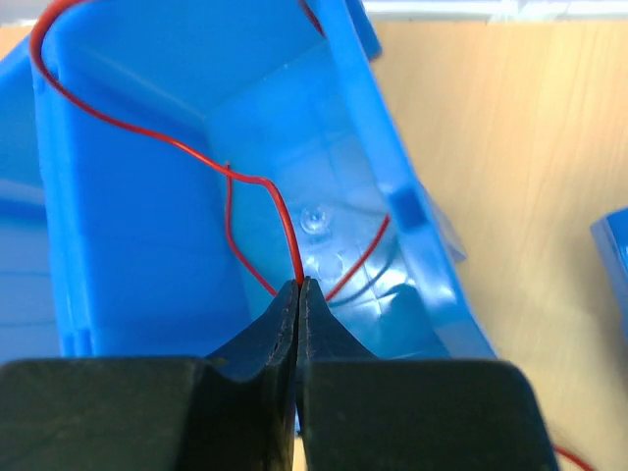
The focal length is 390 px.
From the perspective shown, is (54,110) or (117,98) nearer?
(54,110)

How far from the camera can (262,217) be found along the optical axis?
0.259 metres

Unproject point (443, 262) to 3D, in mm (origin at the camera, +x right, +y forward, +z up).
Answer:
(33, 100, -6)

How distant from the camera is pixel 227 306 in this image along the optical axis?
22.9cm

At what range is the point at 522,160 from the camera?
0.200 metres

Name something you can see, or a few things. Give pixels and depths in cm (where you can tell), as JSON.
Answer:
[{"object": "thin red wire", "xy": [285, 221]}, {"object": "blue plastic bin", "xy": [128, 226], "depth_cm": 18.9}]

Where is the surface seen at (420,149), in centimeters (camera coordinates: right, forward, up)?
(6.0, 22.4, 5.1)

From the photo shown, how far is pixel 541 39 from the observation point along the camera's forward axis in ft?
0.670

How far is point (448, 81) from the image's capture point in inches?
8.76

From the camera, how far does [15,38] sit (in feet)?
1.485

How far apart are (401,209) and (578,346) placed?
0.442 ft

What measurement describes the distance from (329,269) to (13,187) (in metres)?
0.251

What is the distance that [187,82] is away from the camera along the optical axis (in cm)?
24.9

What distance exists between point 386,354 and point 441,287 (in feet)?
0.391

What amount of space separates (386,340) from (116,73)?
0.699 feet

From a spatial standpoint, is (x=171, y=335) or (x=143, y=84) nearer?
(x=171, y=335)

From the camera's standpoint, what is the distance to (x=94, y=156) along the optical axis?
18.9 centimetres

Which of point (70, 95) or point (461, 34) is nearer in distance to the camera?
point (70, 95)
